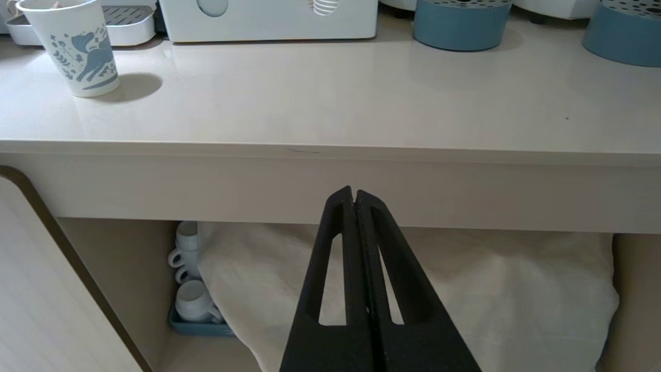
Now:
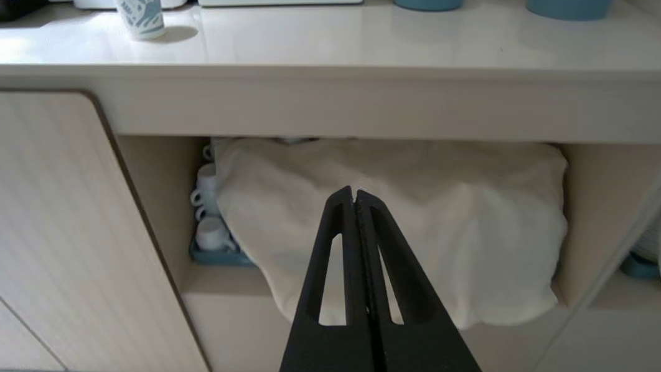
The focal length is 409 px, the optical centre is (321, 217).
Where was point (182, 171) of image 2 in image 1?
[156, 231]
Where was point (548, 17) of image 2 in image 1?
[613, 60]
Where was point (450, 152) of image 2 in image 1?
hidden
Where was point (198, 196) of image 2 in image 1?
[177, 257]
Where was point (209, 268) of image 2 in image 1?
[191, 340]
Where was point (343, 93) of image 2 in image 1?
[352, 177]
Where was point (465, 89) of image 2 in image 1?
[519, 174]
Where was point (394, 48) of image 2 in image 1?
[421, 113]
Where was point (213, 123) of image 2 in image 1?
[179, 207]
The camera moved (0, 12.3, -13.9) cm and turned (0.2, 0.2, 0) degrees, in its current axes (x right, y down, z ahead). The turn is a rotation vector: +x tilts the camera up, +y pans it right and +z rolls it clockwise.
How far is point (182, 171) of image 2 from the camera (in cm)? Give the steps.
In image 1: (156, 231)
Lens distortion: small
Corrected for the turn = (156, 231) rotated by (-0.2, -0.2, 0) degrees = (154, 232)
Parallax in y = 232 - 171 = 61 px
Pixels from centre = 232 - 217 = 15 px
Depth = (focal length × move down - pixels from centre × move ahead) / parallax = (409 × 12.3 - 15 × (-13.9)) / 61 = (5030.7 - (-208.5)) / 61 = 5239.2 / 61 = 85.9 cm
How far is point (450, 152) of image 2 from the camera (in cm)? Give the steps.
In image 1: hidden, so can't triangulate
Depth by eye ≈ 84.0 cm
